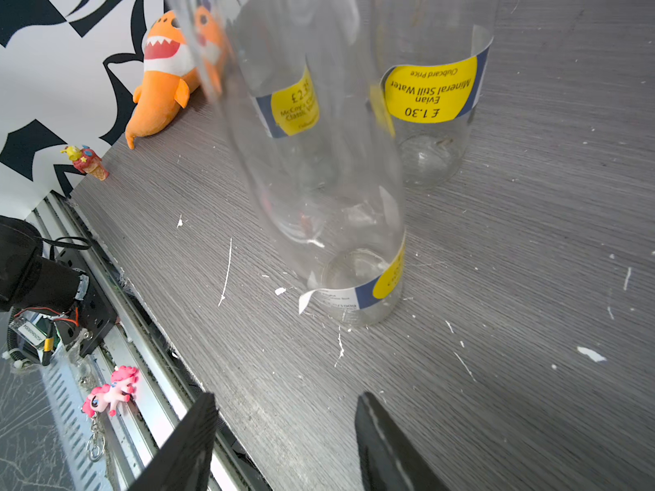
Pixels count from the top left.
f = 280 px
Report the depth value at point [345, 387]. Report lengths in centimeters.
22.1 centimeters
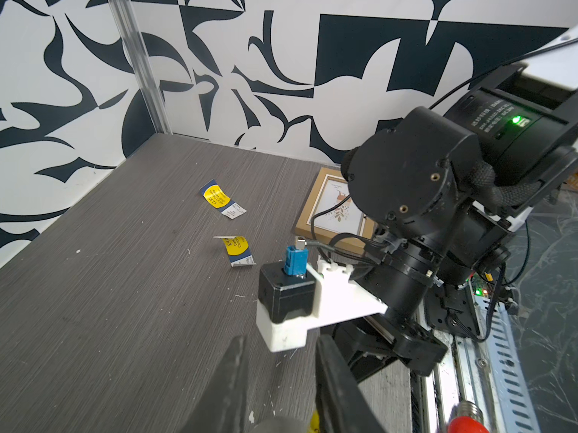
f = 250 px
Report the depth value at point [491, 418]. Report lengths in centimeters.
33.6 centimeters
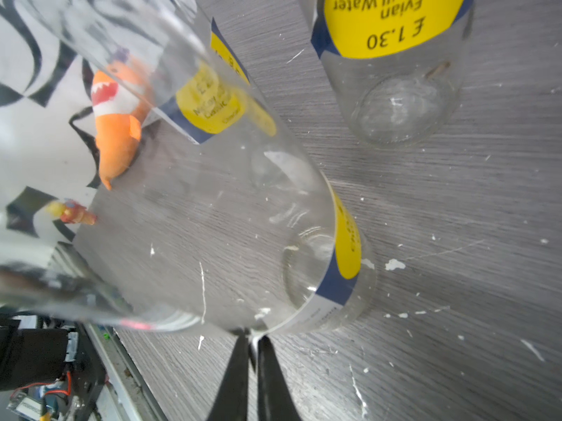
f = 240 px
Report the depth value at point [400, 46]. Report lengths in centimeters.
10.5 centimeters
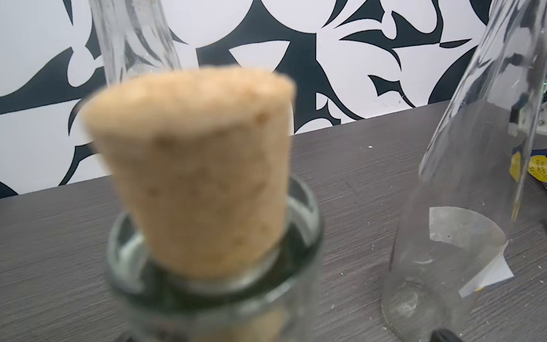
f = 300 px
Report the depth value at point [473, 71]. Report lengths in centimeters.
17.4 centimeters
